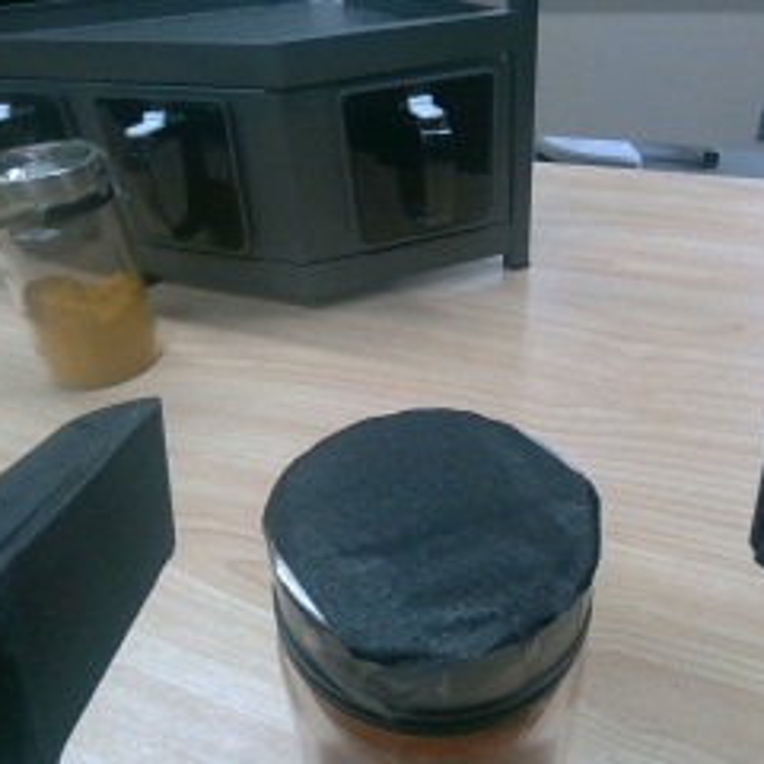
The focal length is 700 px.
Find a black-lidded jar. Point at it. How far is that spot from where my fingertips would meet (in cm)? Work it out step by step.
Where the fingertips would meet: at (458, 423), depth ≈ 11.2 cm
Black-lidded jar: at (434, 587), depth ≈ 11.7 cm
Forward = object depth − fingertip depth = 11.7 − 11.2 = 0.5 cm
Right of the fingertips ≈ -0.4 cm
Down from the fingertips ≈ 2.8 cm
Total distance = √(forward² + right² + down²) = √(0.5² + (-0.4)² + 2.8²) = 2.9 cm
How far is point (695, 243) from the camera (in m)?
0.520
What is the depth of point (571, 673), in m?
0.129
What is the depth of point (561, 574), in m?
0.118
